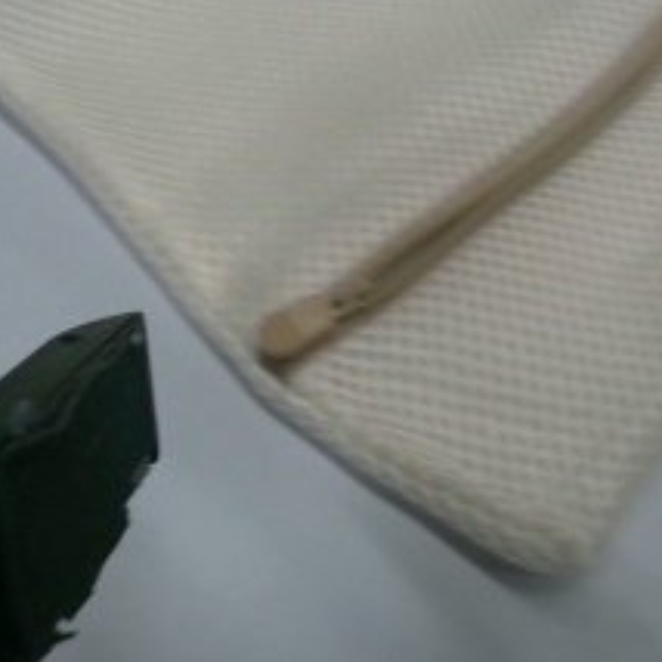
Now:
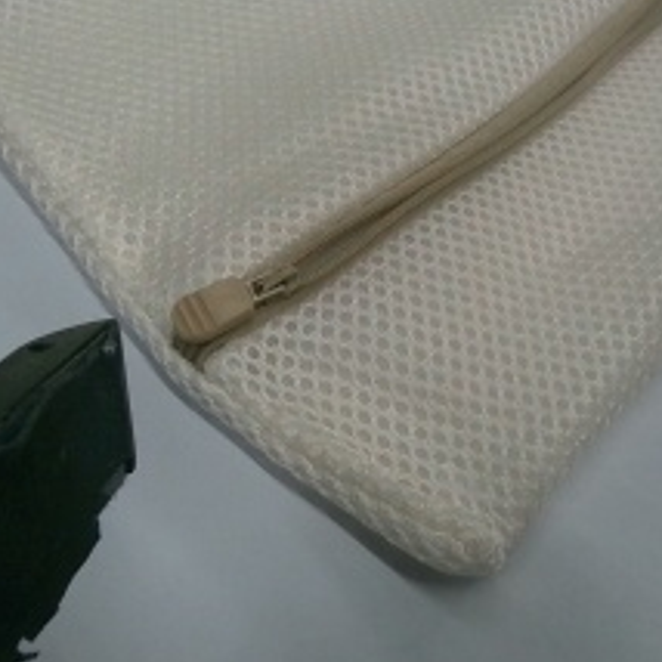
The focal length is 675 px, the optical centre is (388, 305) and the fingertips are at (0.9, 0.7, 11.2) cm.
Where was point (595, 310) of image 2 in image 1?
out of view
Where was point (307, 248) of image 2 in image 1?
[382, 263]
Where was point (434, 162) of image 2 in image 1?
[499, 171]
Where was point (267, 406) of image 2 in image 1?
[353, 417]
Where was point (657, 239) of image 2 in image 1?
out of view
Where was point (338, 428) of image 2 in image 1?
[422, 435]
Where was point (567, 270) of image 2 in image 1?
[638, 269]
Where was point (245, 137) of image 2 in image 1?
[312, 158]
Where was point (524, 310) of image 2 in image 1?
[597, 312]
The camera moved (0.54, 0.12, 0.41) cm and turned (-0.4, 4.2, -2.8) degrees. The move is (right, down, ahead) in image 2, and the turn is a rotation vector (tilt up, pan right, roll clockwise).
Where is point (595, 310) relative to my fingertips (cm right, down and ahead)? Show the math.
Match in image 1: out of view, so can't triangulate
Estimated depth ≈ 15.5 cm
Right of the camera = (x − centre x) × depth ÷ focal length = (595 − 388) × 15.5 ÷ 675 = 4.8 cm
Down from the camera = (y − centre y) × depth ÷ focal length = (310 − 305) × 15.5 ÷ 675 = 0.1 cm
Offset = (right, down, depth) − fingertips = (4.8, 0.1, 15.5) − (0.9, 0.7, 11.2) = (3.9, -0.6, 4.3) cm
Between the fingers? no
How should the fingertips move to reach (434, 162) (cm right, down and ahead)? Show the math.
Match in image 1: (499, 171)
Lens distortion: small
Corrected for the turn = (499, 171) rotated by (0.4, -4.2, 2.8) degrees = (455, 172)
Shift in x = 455 − 434 = 21 px
Pixels from centre = 455 − 388 = 67 px
Depth = (focal length × move right − pixels from centre × move ahead) ÷ shift = (675 × 0.54 − 67 × 0.41) ÷ 21 = (364.5 − 27.47) ÷ 21 = 337.03 ÷ 21 = 16.0 cm
Right of the camera = (x − centre x) × depth ÷ focal length = (434 − 388) × 16.0 ÷ 675 = 1.1 cm
Down from the camera = (y − centre y) × depth ÷ focal length = (162 − 305) × 16.0 ÷ 675 = -3.4 cm
Offset = (right, down, depth) − fingertips = (1.1, -3.4, 16.0) − (0.9, 0.7, 11.2) = (0.2, -4.1, 4.8) cm
Between the fingers? no
